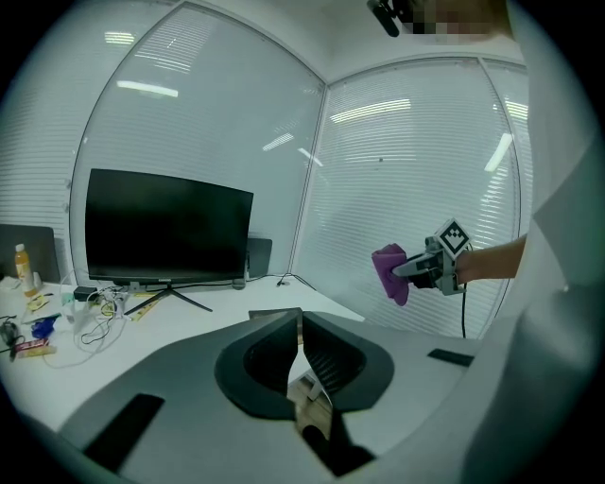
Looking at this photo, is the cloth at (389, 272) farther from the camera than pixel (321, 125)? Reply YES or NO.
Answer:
NO.
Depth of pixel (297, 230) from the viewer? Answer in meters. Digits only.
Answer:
1.035
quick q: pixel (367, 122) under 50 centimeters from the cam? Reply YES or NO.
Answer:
NO.
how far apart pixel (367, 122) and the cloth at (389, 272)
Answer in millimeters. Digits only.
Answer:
917
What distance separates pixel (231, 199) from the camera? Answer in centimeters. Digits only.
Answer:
49.9
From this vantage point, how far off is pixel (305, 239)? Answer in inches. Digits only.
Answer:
39.9
